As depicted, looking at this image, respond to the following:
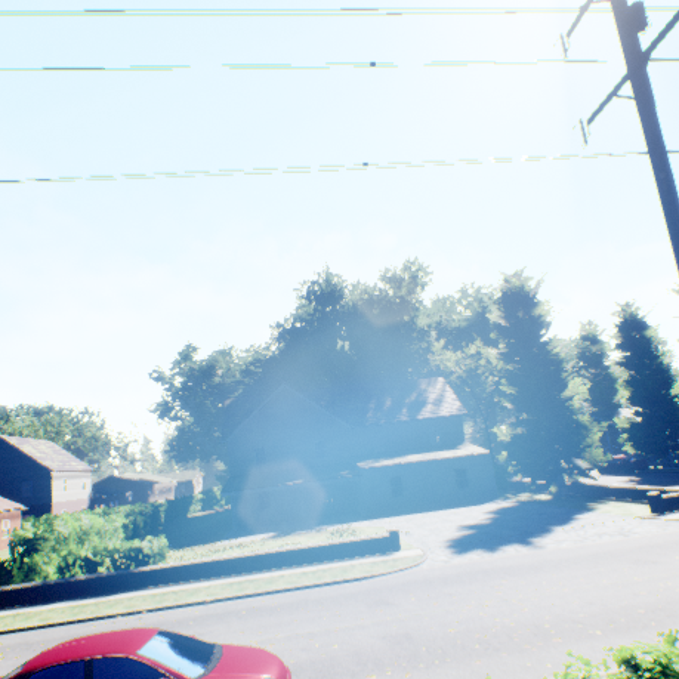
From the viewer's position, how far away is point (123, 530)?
30.4 meters

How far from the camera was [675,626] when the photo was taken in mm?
8793

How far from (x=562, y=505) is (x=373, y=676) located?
22.8 meters

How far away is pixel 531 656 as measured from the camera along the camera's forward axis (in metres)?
8.25

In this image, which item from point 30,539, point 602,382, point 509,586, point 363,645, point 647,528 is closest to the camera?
point 363,645

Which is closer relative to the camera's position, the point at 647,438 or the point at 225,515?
the point at 647,438

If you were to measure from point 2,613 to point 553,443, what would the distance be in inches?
1194

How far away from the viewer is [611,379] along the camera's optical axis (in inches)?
2742

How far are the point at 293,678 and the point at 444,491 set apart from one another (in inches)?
1091

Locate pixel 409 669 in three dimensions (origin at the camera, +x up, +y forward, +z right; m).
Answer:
(-6.19, 8.29, 1.30)

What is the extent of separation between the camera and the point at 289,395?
40227 mm

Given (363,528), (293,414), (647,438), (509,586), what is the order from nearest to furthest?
(509,586)
(363,528)
(293,414)
(647,438)

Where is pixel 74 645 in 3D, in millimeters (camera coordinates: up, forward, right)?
(-4714, 6858, -4060)

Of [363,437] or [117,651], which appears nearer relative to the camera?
[117,651]

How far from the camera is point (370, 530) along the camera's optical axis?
26.1 m

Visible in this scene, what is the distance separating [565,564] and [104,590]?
16713 millimetres

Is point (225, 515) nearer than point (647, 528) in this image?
No

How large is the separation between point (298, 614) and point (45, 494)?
162 feet

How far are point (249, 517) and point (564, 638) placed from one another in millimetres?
31925

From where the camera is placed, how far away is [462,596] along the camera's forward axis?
12100 millimetres

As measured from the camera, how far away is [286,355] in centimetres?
5502

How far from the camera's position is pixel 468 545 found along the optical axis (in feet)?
61.2

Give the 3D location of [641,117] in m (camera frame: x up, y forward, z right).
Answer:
(3.15, 7.13, 4.35)
